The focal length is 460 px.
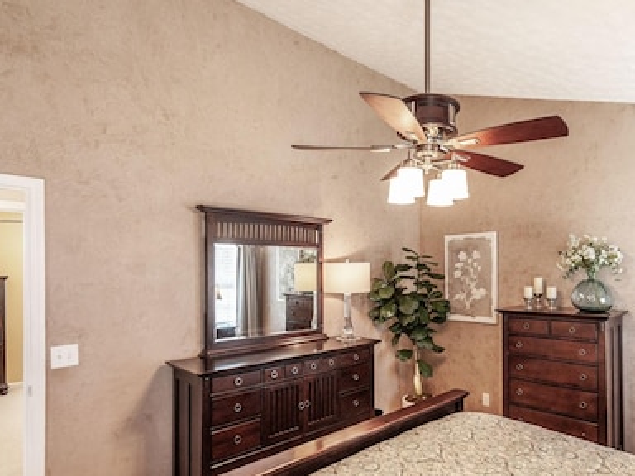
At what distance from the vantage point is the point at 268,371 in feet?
10.5

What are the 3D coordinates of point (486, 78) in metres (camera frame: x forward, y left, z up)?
(3.73, -1.41, 1.31)

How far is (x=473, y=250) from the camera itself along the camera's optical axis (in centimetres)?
445

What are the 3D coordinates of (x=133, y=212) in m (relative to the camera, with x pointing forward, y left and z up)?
(3.18, 1.13, 0.15)

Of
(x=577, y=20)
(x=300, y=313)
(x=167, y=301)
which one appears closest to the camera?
(x=577, y=20)

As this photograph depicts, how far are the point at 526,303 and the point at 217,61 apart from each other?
3.09 m

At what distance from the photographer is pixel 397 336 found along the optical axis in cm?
447

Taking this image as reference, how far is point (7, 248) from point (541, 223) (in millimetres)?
6749

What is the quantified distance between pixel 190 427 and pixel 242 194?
5.50 ft

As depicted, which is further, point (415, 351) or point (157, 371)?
point (415, 351)

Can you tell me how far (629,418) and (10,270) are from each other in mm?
7545

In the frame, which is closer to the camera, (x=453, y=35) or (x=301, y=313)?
(x=453, y=35)

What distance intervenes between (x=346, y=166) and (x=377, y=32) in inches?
47.7

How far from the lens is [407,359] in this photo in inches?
174

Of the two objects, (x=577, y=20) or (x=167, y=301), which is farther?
(x=167, y=301)

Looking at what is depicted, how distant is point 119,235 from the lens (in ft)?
10.2

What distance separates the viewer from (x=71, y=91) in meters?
3.01

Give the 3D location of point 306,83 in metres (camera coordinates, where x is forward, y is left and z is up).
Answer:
(4.13, 0.06, 1.31)

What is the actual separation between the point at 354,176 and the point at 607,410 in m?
2.93

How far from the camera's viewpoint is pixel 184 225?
338 centimetres

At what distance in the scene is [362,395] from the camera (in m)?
3.81

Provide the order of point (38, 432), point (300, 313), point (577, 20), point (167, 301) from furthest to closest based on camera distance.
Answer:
point (300, 313), point (167, 301), point (38, 432), point (577, 20)

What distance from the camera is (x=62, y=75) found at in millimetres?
2985
